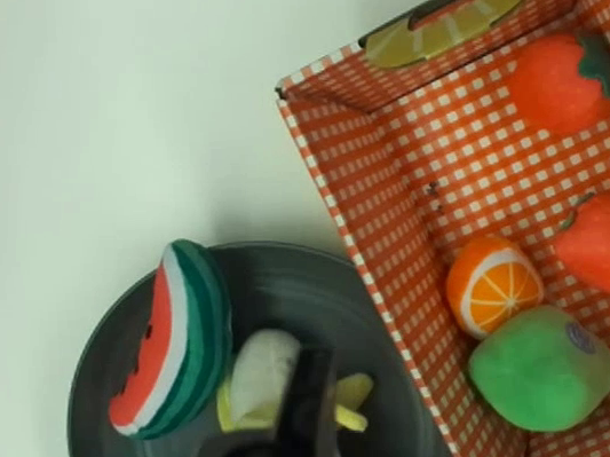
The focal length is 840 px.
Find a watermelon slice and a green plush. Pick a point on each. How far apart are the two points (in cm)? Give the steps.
Watermelon slice: at (180, 340), depth ≈ 45.6 cm
Green plush: at (544, 369), depth ≈ 42.4 cm
Difference in the image plane ≈ 19.2 cm
Depth difference = 45.6 − 42.4 = 3.2 cm
Distance = √(difference in the image plane² + depth difference²) = √(19.2² + 3.2²) = 19.5 cm
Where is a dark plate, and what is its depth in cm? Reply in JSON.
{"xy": [101, 369], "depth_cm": 51.8}
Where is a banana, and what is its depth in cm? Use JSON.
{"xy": [262, 376], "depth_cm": 47.4}
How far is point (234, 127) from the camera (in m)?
0.514
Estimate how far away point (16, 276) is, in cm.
54.8
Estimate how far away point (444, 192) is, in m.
0.495
